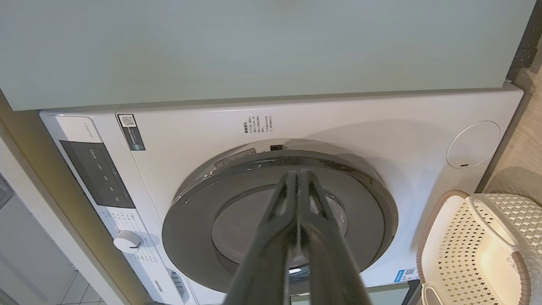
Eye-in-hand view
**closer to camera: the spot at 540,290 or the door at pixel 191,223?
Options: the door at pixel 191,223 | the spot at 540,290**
the spot at 540,290

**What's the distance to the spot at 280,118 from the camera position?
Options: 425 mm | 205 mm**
425 mm

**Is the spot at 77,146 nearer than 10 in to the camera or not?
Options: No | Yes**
No

